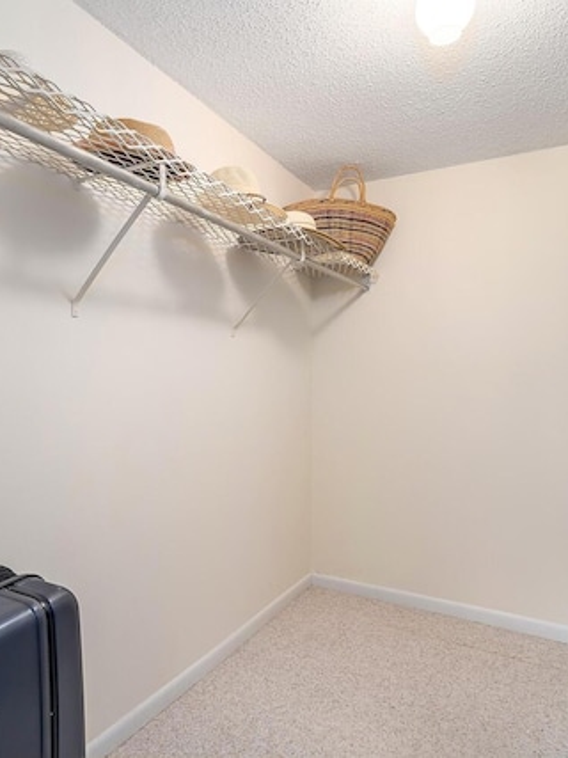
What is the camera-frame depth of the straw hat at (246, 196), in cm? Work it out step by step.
Edge pixels: (210, 178), (285, 215)
Actual size across the view ≈ 24.7 cm
Apparent size = √((285 − 210)² + (215 − 178)²) = 84 px
Focal length ≈ 510 px
Depth = focal length × actual size / apparent size = 510 × 24.7 / 84 = 150.0 cm
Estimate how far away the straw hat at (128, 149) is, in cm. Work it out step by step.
Edge pixels: (94, 127), (190, 170)
Actual size across the view ≈ 24.4 cm
Apparent size = √((190 − 94)² + (170 − 127)²) = 105 px
Depth = focal length × actual size / apparent size = 510 × 24.4 / 105 = 118.5 cm
